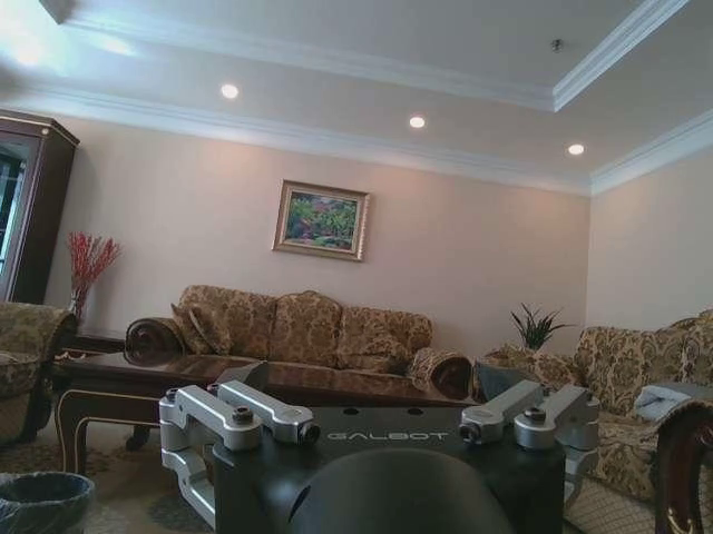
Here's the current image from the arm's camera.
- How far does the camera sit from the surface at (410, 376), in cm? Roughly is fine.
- 305 centimetres
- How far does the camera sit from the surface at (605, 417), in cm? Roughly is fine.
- 211 centimetres
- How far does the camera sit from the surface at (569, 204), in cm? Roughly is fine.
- 399 centimetres
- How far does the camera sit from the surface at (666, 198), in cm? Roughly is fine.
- 318 centimetres
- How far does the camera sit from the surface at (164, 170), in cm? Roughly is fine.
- 359 centimetres
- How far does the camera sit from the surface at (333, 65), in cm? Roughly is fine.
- 285 centimetres
